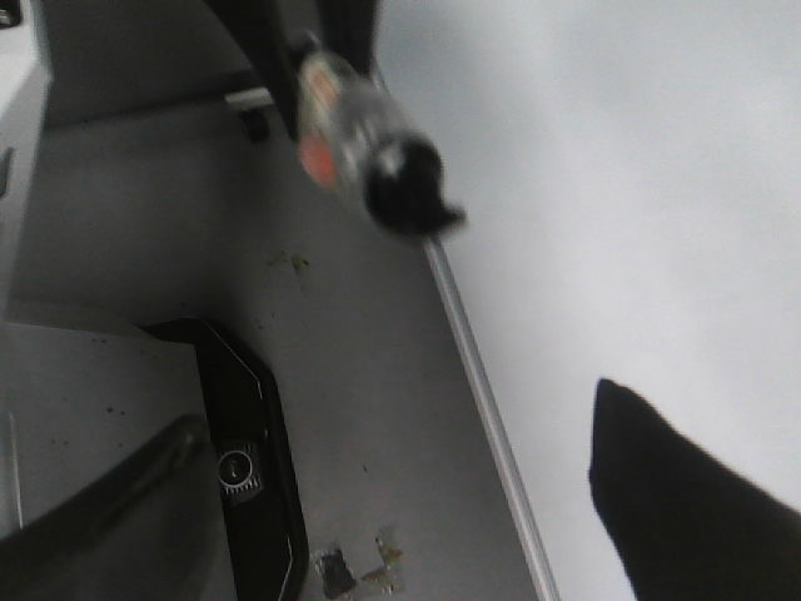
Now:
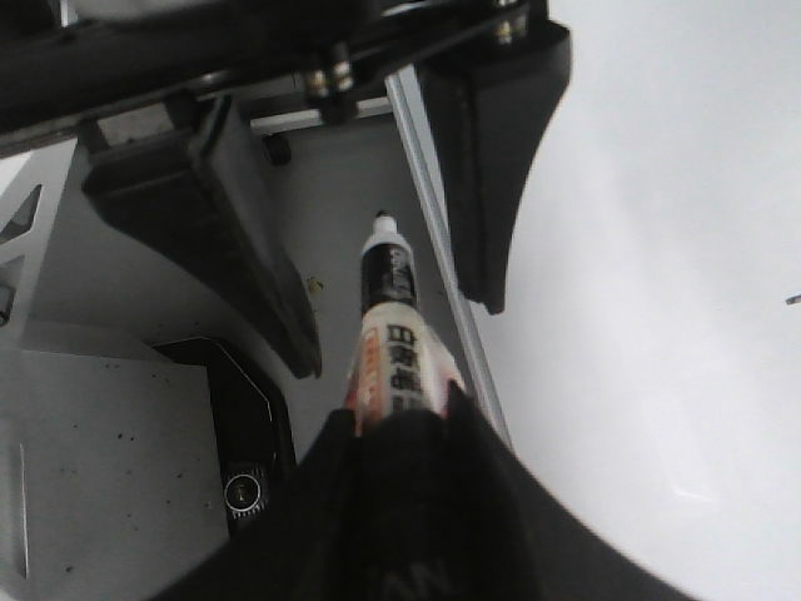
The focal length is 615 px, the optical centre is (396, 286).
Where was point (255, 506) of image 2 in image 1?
[248, 481]
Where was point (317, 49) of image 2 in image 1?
moved
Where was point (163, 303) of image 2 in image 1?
[149, 286]
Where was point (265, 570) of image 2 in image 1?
on the gripper
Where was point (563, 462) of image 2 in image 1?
[546, 402]
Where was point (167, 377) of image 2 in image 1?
[155, 354]
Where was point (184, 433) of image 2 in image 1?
[175, 409]
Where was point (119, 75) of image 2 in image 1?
moved
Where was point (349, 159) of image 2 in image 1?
hidden
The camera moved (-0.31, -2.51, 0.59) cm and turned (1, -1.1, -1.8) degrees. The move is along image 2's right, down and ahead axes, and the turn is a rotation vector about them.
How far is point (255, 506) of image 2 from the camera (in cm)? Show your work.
Same point in image 1: (248, 481)
Lens distortion: small
Corrected for the turn = (248, 481) rotated by (-1, 1.1, 1.8) degrees = (253, 487)
Disparity in y = 487 - 506 = -19 px
Pixels from centre = 487 - 286 = 201 px
Depth = (focal length * move down - pixels from centre * move ahead) / disparity = (615 * (-2.51) - 201 * 0.59) / (-19) = (-1543.65 - 118.59) / (-19) = -1662.24 / (-19) = 87.5 cm
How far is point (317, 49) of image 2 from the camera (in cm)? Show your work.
Same point in image 1: it moved, so can't triangulate
Estimated depth ≈ 10.8 cm
